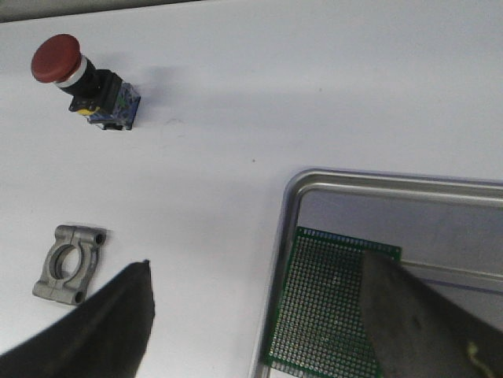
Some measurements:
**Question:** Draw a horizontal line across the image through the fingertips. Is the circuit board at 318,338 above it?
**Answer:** No.

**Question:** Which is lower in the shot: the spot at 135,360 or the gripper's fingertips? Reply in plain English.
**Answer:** In the shot, the spot at 135,360 appears lower than the gripper's fingertips.

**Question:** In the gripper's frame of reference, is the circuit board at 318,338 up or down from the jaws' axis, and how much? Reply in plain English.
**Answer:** It's 0.085 m down in the gripper's frame.

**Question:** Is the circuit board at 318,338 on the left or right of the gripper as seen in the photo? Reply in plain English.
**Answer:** Right, I think.

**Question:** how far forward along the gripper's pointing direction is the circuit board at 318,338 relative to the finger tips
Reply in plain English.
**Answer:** Around 0.072 m to go.

